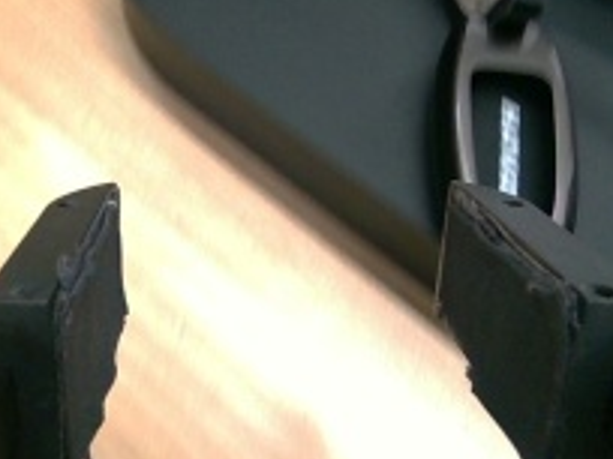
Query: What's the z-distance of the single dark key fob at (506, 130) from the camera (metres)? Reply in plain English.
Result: The distance from the camera to the single dark key fob at (506, 130) is 0.205 metres.
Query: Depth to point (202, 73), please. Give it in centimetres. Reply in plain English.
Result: Point (202, 73) is at a depth of 19.3 centimetres.
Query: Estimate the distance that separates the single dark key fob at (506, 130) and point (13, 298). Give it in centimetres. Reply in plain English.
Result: The estimated distance from point (13, 298) to the single dark key fob at (506, 130) is 17.0 centimetres.
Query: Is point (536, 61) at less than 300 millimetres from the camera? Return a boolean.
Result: true
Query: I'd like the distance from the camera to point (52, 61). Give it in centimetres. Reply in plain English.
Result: The distance between the lens and point (52, 61) is 21.5 centimetres.
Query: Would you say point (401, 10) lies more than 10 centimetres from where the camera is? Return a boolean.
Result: true
